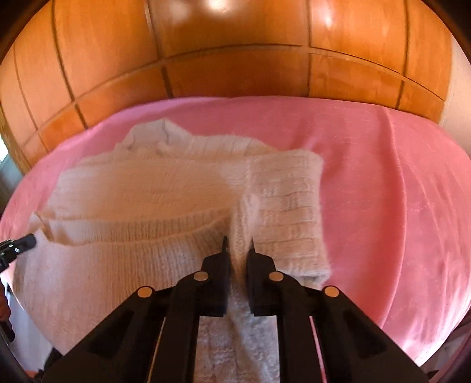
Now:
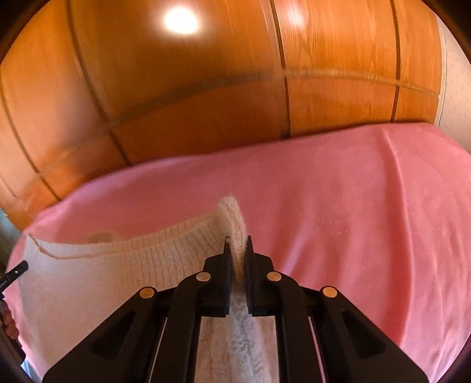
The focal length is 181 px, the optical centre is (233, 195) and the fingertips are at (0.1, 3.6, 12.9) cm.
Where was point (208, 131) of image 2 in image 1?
[244, 81]
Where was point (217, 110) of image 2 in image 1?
[254, 66]
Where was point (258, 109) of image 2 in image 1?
[286, 72]
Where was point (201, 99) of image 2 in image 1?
[242, 55]
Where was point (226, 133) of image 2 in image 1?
[258, 85]
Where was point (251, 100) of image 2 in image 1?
[281, 64]
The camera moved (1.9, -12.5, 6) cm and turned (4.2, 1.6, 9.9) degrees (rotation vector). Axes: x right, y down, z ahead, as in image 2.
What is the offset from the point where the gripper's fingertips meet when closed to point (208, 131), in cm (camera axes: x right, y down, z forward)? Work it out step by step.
In image 1: (244, 81)
Lens distortion: too large to triangulate
Depth by eye ≈ 33.0 cm
Right of the camera ≈ -4.7 cm
Down from the camera ≈ -12.2 cm
From the fingertips = (right, down, depth) - fingertips = (-4.7, -12.2, 33.0) - (0.1, 3.6, 12.9) = (-4.8, -15.8, 20.1) cm
Between the fingers? no
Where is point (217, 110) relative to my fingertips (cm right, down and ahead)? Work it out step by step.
In image 1: (254, 66)
Lens distortion: too large to triangulate
Depth by eye ≈ 30.5 cm
Right of the camera ≈ -2.9 cm
Down from the camera ≈ -15.5 cm
From the fingertips = (right, down, depth) - fingertips = (-2.9, -15.5, 30.5) - (0.1, 3.6, 12.9) = (-3.0, -19.1, 17.6) cm
Between the fingers? no
